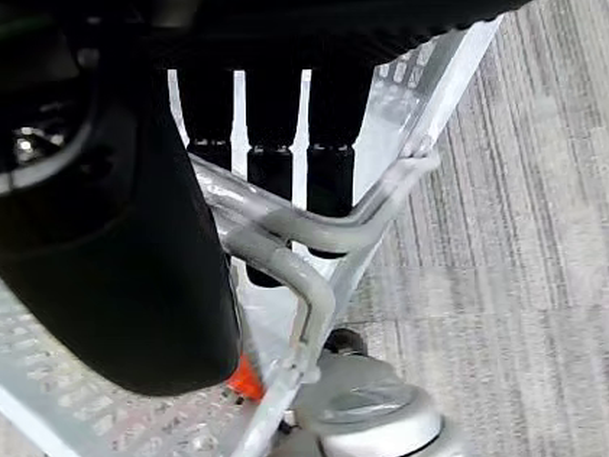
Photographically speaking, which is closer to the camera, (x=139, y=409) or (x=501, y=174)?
(x=139, y=409)

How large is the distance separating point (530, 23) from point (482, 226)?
0.323 metres

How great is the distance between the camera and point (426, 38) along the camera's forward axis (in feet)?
0.216

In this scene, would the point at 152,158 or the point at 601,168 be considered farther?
the point at 601,168

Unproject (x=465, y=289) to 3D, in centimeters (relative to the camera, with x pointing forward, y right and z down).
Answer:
(64.7, 21.9, 8.4)

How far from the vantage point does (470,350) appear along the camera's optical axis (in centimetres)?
63.5

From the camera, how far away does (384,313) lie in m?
0.641

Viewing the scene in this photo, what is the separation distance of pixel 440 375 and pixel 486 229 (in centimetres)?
21.3

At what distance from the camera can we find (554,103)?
2.245 ft

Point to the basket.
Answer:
(54, 394)

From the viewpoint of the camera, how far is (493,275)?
650 mm

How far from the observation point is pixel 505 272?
65.0 cm

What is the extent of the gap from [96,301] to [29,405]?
31.3 centimetres

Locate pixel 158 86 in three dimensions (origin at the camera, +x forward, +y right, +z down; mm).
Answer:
(55, -19, -19)

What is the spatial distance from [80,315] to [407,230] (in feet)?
2.042

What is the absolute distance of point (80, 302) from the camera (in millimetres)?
60

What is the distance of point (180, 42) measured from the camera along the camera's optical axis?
5.4 centimetres

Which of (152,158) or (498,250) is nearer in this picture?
(152,158)
